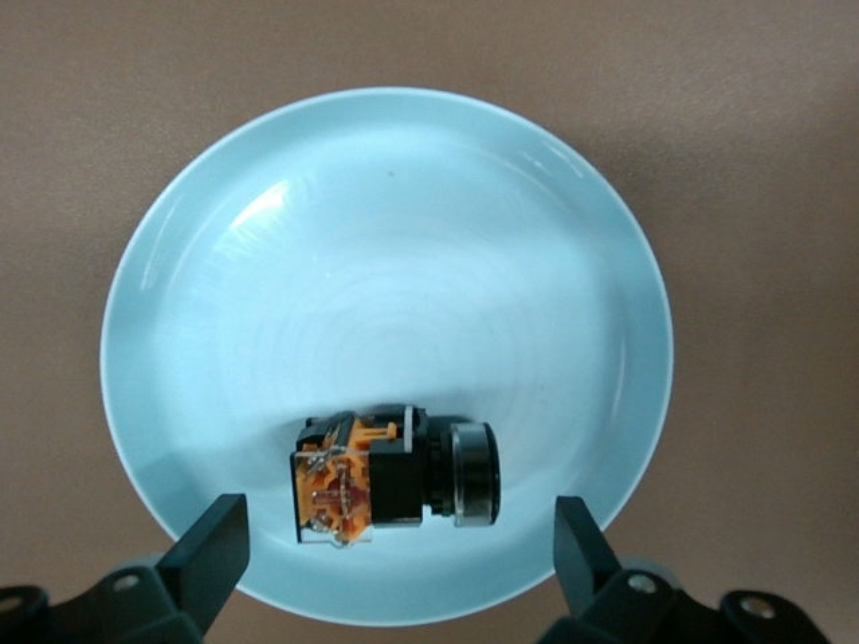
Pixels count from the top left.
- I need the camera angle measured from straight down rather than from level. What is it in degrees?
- Roughly 15 deg.
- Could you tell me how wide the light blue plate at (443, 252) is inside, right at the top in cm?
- Roughly 18 cm.
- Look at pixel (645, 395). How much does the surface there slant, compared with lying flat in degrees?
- Roughly 32 deg.
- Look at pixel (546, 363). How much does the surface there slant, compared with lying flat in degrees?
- Roughly 3 deg.
